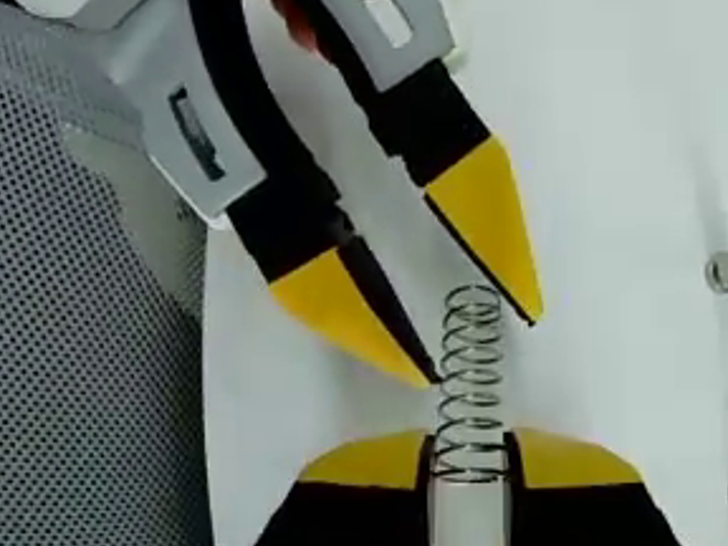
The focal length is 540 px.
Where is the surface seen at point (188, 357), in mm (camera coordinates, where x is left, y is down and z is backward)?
(86, 43, -251)

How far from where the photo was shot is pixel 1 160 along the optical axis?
0.175m

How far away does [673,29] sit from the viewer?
0.208 meters

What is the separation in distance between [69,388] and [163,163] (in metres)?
0.122

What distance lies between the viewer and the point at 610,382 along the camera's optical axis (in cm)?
18.2

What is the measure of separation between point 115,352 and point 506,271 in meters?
0.174

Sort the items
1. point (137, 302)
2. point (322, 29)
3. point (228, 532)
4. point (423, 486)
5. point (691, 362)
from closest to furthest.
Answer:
1. point (423, 486)
2. point (322, 29)
3. point (691, 362)
4. point (228, 532)
5. point (137, 302)

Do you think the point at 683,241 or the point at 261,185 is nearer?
the point at 261,185

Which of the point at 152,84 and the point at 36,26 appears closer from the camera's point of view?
the point at 152,84

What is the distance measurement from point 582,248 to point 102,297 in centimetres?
20.2

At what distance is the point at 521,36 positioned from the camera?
226 mm

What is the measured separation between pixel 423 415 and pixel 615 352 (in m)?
0.076

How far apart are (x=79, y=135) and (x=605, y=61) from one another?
241mm

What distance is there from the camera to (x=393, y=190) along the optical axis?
0.221 m

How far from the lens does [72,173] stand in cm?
20.4

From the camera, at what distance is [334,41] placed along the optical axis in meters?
0.122

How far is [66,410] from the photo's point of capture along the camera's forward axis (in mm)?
192

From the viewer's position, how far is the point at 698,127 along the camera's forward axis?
0.195 m

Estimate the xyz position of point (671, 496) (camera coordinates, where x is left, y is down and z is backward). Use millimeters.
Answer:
(-110, 89, -165)

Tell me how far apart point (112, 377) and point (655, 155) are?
25.2 centimetres

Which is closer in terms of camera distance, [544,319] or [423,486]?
[423,486]

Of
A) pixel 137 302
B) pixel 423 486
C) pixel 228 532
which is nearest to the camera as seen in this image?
pixel 423 486

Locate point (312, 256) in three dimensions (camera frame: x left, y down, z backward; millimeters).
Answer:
(13, -4, -133)
